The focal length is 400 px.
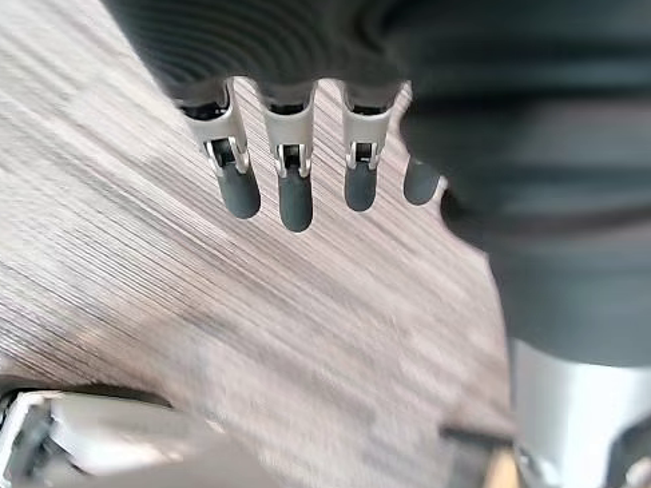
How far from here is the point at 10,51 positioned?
464 millimetres

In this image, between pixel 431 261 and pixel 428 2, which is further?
pixel 431 261

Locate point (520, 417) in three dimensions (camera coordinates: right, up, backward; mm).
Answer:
(35, -31, -72)

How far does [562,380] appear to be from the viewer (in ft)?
0.20

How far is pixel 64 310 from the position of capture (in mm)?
427

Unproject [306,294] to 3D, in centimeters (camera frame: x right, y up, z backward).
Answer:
(-2.5, -6.8, -53.6)

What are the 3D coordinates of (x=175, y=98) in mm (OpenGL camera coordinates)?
(-38, 37, -107)

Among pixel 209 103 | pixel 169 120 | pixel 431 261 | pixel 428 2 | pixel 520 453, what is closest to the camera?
pixel 428 2

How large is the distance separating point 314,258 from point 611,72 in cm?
51.2

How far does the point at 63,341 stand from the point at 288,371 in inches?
9.84

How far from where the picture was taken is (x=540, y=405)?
66 mm

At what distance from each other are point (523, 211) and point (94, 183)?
0.51 metres

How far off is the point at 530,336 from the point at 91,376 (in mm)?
473

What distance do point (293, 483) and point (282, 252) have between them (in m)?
0.29

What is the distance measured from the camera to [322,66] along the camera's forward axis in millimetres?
80

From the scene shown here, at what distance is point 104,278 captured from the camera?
44.8 cm

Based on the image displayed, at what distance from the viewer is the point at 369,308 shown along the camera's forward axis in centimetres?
56.6

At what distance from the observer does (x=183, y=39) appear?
7.8 cm

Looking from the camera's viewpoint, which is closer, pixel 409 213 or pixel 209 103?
pixel 209 103

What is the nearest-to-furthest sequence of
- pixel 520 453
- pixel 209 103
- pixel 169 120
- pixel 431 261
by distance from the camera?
pixel 520 453 → pixel 209 103 → pixel 169 120 → pixel 431 261

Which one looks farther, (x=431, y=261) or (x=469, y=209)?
(x=431, y=261)

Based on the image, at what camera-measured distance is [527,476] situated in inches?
2.94

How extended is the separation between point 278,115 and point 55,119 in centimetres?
45.0
